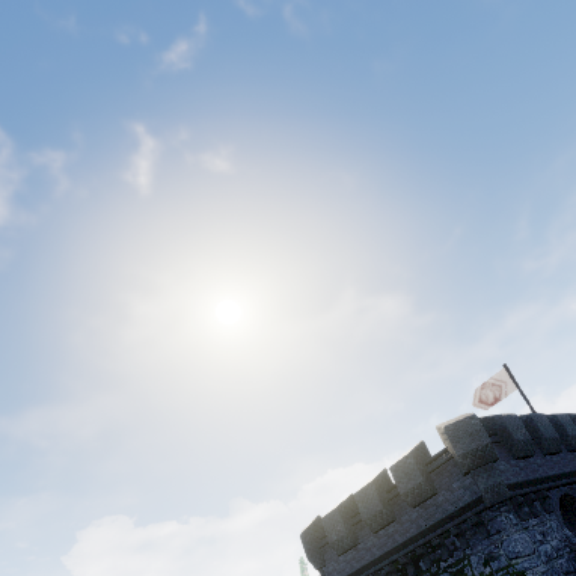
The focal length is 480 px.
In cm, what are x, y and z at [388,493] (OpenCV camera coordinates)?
(427, 880, 1903)

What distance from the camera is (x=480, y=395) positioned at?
26.3m

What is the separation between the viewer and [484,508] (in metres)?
15.5

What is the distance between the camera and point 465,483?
1616cm

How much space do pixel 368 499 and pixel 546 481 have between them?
7280mm

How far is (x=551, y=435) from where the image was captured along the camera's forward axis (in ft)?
62.3

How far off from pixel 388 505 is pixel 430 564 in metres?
2.74

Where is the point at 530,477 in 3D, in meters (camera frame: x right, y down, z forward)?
(9.37, 7.37, 16.81)

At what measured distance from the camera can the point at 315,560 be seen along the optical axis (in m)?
21.3

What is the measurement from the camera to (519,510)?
51.2 ft

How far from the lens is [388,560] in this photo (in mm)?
18368

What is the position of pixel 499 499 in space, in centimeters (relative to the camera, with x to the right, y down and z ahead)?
(742, 747, 1524)

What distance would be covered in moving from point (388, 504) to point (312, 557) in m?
5.56

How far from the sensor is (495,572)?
1501 centimetres

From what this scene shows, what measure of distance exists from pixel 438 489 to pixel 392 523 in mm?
2871

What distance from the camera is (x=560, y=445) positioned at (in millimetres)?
19128
